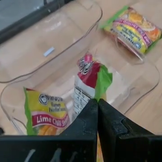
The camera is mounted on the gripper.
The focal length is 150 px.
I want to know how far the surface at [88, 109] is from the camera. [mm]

I'd estimate 85 mm.

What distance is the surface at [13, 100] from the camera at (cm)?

The camera is 33.9 cm from the surface at [13, 100].

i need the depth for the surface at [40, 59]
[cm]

Looks like 37.7 cm.

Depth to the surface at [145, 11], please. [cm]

About 44.5 cm.

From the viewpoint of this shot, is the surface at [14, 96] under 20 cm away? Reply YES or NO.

NO

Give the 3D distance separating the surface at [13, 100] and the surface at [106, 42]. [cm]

Somewhere around 28.2 cm.

